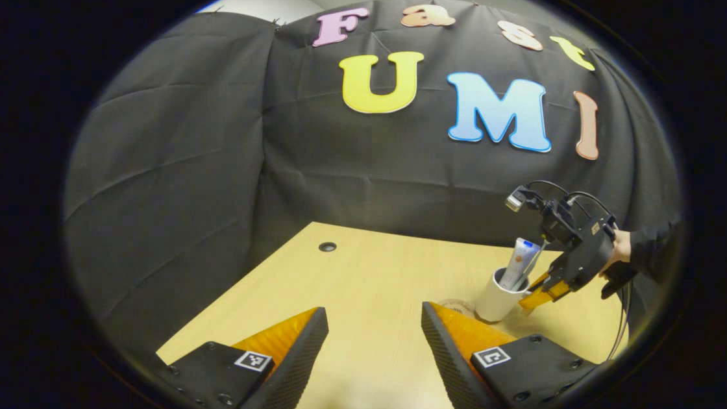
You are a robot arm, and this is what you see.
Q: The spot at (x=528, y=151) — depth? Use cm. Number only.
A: 55.9
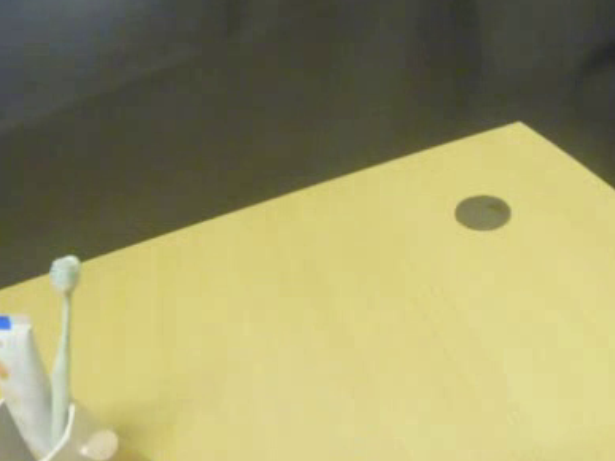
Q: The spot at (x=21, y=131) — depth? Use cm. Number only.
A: 53.8
